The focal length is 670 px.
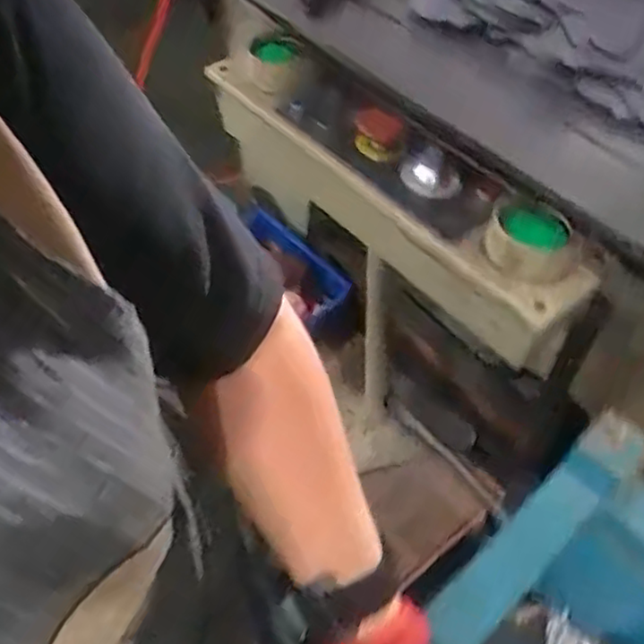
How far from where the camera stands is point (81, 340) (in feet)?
0.765

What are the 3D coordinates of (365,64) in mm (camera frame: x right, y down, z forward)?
(58, -340, 887)

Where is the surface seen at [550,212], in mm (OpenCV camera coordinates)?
(243, -116, 716)

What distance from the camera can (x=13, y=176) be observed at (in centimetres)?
20.2

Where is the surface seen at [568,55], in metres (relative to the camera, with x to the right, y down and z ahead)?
(0.268, -0.289, 0.731)

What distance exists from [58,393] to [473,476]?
1.190 metres

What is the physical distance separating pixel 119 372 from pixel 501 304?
1.718ft

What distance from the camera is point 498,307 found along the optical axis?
2.341 feet

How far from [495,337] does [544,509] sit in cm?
26.2

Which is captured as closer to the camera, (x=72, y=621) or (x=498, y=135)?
(x=72, y=621)

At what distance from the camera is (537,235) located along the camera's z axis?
705 millimetres

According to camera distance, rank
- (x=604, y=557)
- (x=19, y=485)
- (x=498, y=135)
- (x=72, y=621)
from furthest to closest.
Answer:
1. (x=498, y=135)
2. (x=604, y=557)
3. (x=72, y=621)
4. (x=19, y=485)

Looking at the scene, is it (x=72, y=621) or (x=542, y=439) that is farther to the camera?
(x=542, y=439)

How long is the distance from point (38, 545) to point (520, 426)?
4.195ft

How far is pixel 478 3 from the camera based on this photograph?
78.2cm

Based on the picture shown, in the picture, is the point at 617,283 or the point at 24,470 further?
the point at 617,283

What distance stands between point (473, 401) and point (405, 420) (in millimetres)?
171

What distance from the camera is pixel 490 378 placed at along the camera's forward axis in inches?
54.46

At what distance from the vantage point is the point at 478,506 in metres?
1.315

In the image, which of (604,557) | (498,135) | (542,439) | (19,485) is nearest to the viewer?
(19,485)

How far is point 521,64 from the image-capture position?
766 millimetres

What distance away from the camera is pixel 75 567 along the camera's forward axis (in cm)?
23.3

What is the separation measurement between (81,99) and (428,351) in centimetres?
117.0
